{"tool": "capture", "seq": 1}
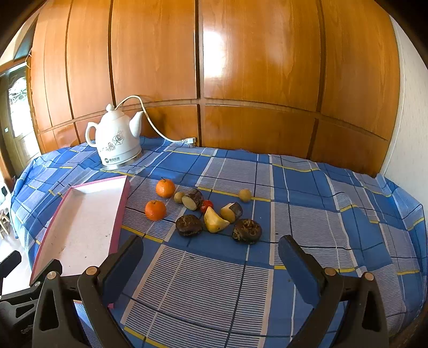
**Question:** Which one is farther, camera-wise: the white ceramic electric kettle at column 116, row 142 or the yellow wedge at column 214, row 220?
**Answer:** the white ceramic electric kettle

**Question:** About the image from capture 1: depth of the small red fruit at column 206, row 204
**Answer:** around 30.3 cm

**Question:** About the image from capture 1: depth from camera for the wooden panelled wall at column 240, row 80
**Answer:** around 41.3 cm

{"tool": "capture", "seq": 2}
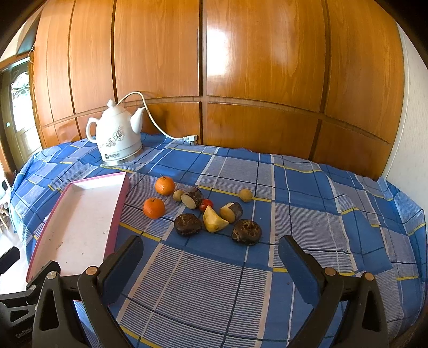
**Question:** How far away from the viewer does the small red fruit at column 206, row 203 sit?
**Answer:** around 29.9 cm

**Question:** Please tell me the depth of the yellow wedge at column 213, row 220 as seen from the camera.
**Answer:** around 25.5 cm

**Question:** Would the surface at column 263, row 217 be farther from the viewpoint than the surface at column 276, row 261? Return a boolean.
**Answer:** true

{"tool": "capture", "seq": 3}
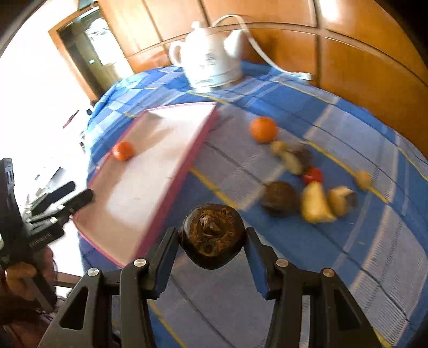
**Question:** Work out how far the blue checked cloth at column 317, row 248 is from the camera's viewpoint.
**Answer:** around 14.4 cm

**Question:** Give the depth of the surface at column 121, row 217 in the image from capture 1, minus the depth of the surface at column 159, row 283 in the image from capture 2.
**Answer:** 9.0 cm

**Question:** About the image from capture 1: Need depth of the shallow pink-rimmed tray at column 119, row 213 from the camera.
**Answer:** around 27.8 cm

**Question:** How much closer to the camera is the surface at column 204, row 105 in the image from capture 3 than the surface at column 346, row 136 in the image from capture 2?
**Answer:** 11.3 cm

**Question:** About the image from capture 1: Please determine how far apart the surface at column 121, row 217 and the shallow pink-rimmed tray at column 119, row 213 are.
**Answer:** around 0.9 cm

